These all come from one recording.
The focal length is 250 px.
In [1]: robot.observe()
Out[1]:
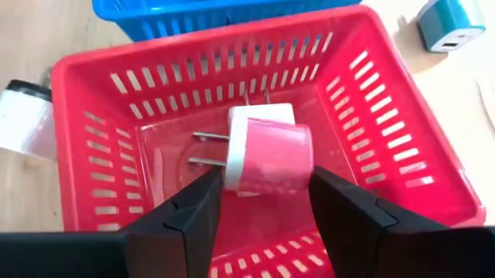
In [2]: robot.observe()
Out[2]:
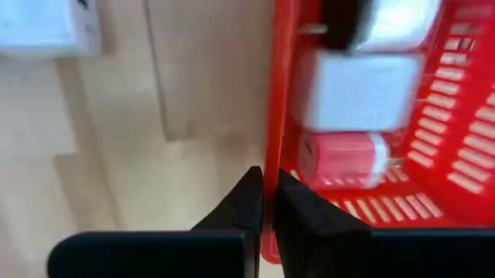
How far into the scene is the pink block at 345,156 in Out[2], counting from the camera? approx. 12.1cm
